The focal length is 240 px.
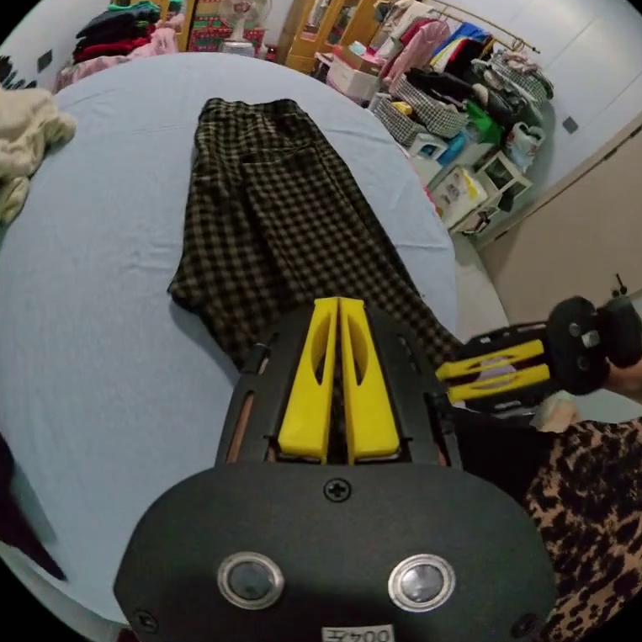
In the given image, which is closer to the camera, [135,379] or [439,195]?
[135,379]

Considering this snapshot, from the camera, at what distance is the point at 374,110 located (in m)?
1.325

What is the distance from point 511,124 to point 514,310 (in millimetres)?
1700

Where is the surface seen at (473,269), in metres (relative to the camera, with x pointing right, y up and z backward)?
(1.485, 0.487, -1.996)

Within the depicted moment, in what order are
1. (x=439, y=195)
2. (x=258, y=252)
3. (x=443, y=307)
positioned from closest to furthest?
(x=258, y=252)
(x=443, y=307)
(x=439, y=195)

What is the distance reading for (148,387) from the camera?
0.227 metres

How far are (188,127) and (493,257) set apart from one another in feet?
8.467

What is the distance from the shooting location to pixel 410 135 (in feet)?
3.944

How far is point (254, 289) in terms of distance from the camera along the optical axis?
0.963 ft

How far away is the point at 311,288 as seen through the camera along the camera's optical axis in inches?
12.41

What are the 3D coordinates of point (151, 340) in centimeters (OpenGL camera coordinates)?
(-20.1, -2.5, -24.3)

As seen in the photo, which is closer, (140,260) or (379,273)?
(140,260)

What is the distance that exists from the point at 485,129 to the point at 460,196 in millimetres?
591

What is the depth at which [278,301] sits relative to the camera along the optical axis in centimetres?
29.7

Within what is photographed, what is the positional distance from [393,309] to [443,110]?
1598mm

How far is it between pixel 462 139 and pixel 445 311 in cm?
175.2

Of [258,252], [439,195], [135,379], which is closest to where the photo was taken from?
[135,379]

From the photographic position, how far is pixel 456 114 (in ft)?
3.379

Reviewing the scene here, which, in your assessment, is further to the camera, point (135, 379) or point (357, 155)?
point (357, 155)

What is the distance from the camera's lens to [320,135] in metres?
0.400

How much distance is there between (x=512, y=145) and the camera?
1085mm

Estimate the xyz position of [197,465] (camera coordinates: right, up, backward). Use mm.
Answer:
(-139, -162, -220)

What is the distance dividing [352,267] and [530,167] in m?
2.302
